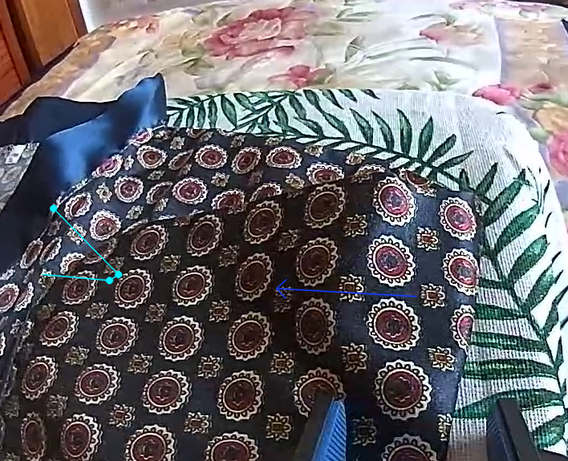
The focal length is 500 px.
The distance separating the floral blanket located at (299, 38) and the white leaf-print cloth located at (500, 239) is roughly 92 cm.
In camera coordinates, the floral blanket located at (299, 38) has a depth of 98 cm.
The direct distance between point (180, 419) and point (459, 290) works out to 8 cm.
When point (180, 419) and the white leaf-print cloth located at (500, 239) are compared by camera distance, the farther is the white leaf-print cloth located at (500, 239).
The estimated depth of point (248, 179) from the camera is 19 cm.
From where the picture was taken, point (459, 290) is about 13 cm away.
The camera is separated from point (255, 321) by 14 cm.
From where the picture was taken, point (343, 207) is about 15 cm away.
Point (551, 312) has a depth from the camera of 13 cm.
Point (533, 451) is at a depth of 8 cm.
